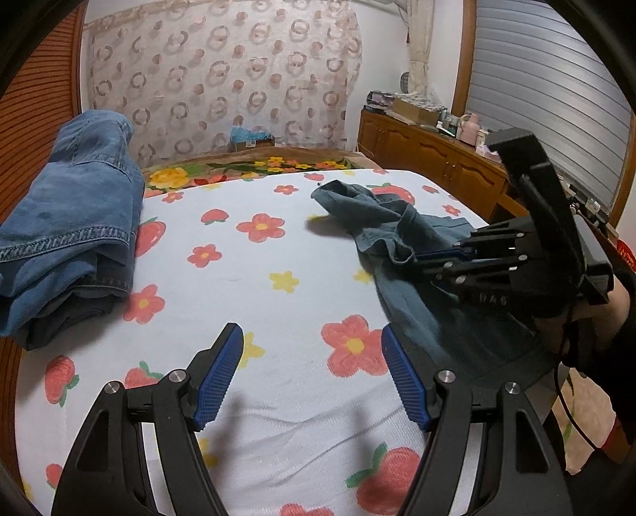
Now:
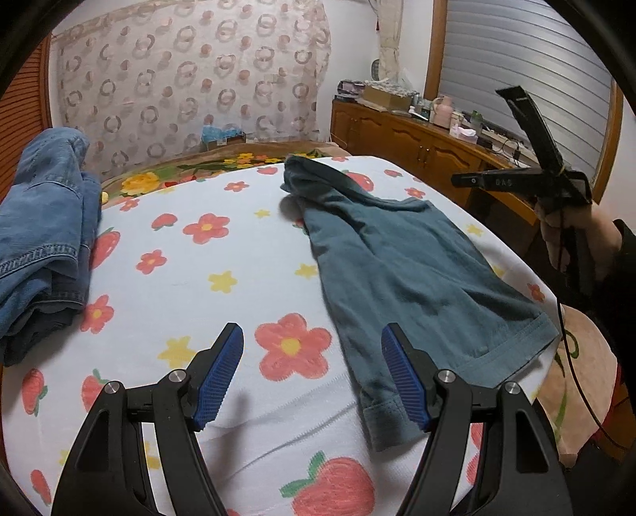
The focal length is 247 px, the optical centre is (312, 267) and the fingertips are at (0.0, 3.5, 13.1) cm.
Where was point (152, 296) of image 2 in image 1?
[207, 289]
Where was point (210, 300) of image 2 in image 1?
[271, 298]
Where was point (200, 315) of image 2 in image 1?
[263, 312]
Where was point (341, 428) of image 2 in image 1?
[401, 421]
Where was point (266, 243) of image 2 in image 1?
[324, 248]
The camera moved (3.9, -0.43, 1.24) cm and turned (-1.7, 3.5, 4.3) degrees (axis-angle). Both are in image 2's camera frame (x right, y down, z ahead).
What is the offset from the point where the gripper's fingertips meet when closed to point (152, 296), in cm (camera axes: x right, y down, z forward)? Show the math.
Match in image 1: (207, 289)
Lens distortion: too large to triangulate
Estimated depth ~ 17.9 cm
Right of the camera ~ -13.8 cm
Down from the camera ~ 2.4 cm
From the fingertips = (right, down, depth) - fingertips = (-13.8, 2.4, 17.9) - (0.0, 3.5, 13.1) = (-13.8, -1.1, 4.8) cm
If I closed now, would that point be between the fingertips? no
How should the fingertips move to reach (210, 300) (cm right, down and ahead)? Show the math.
Match in image 1: (271, 298)
Lens distortion: too large to triangulate
Estimated depth ~ 18.4 cm
Right of the camera ~ -8.1 cm
Down from the camera ~ 2.6 cm
From the fingertips = (right, down, depth) - fingertips = (-8.1, 2.6, 18.4) - (0.0, 3.5, 13.1) = (-8.1, -0.9, 5.3) cm
If I closed now, would that point be between the fingertips? no
